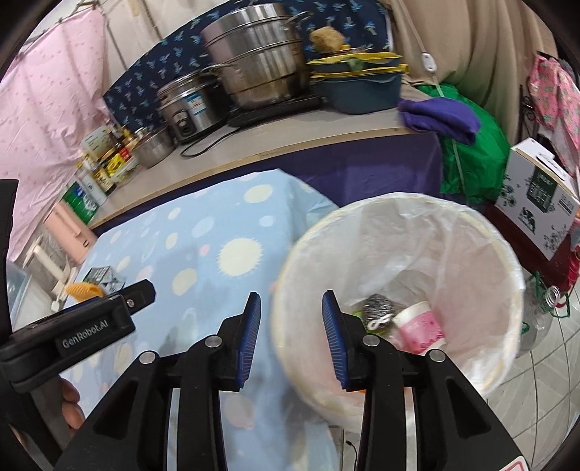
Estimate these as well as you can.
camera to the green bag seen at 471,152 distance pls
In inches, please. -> 16.7 inches
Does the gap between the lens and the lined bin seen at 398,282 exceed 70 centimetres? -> No
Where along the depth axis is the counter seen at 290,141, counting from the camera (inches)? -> 16.6 inches
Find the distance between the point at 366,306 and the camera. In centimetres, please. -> 34.5 centimetres
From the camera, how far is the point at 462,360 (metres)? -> 0.166 metres
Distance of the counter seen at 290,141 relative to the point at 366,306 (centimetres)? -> 34.3 centimetres
